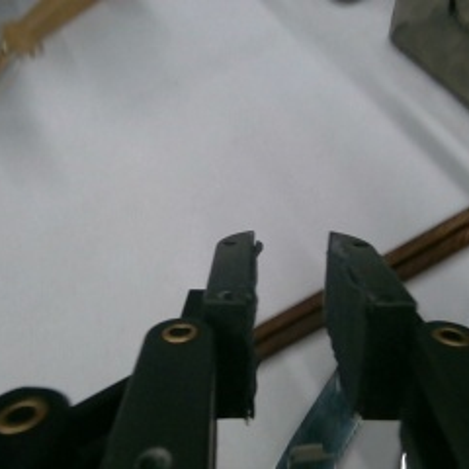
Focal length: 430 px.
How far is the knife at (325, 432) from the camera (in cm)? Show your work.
True size ≈ 1.4 cm
Edges: (305, 420), (346, 446)
Apparent size = √((346 − 305)² + (446 − 420)²) = 49 px
Depth = focal length × true size / apparent size = 430 × 1.4 / 49 = 12.3 cm
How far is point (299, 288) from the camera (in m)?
0.156
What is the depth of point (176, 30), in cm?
23.3
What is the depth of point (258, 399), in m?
0.140
